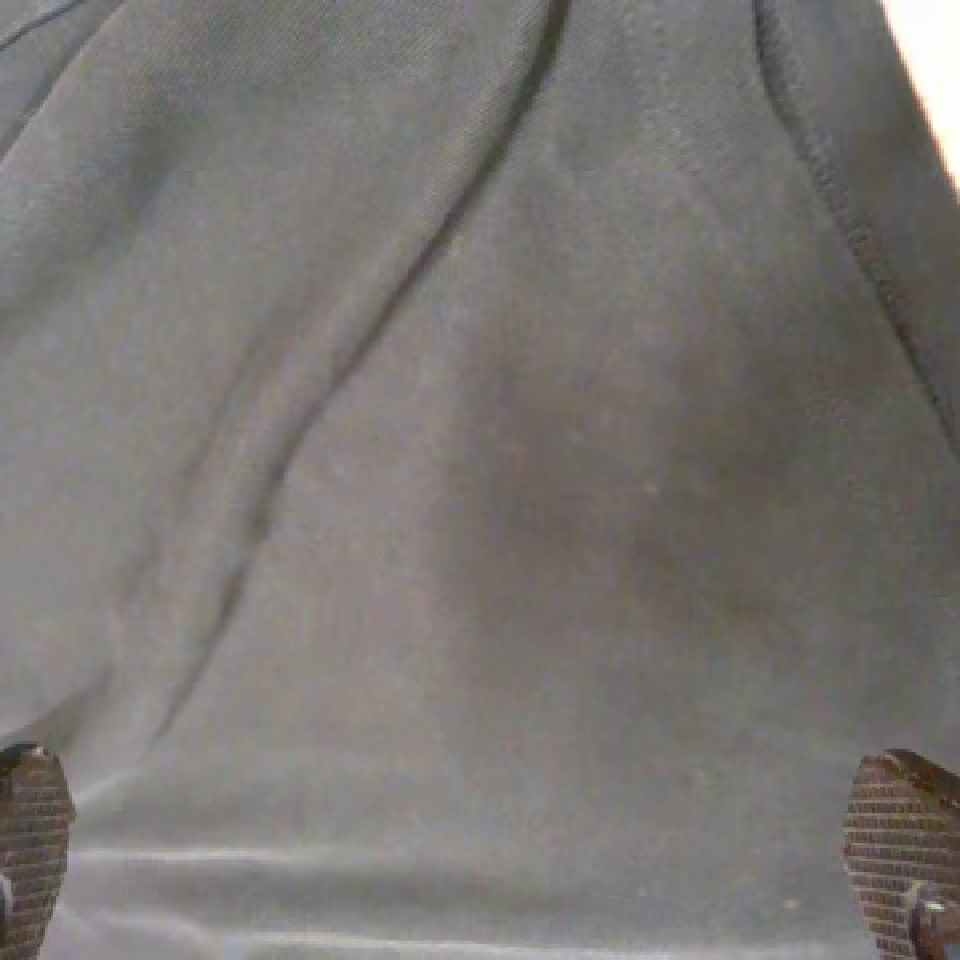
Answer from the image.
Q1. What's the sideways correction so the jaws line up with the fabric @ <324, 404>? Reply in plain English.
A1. The left-right offset of the fabric @ <324, 404> with respect to the end effector is 3.1cm left.

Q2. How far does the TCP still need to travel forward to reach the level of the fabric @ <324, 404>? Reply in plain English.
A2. Along where the gripper points, the separation between its tips and the fabric @ <324, 404> is 11.3cm.

